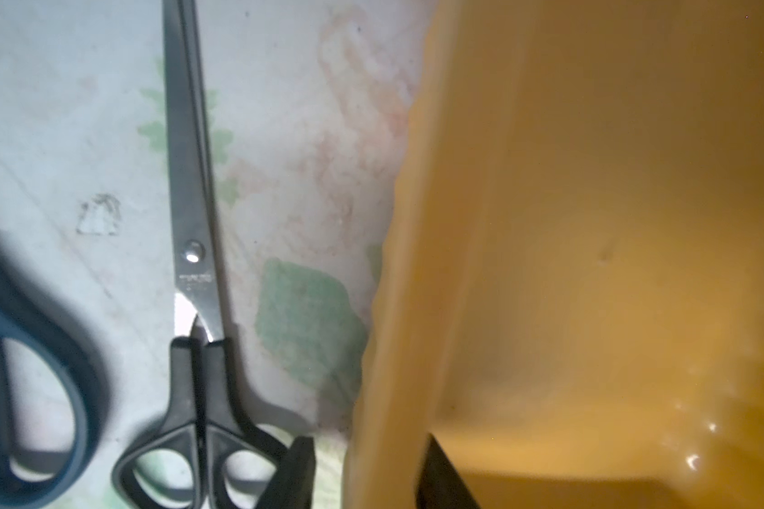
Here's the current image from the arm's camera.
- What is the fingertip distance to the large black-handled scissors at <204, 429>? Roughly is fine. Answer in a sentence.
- It's 5 centimeters.
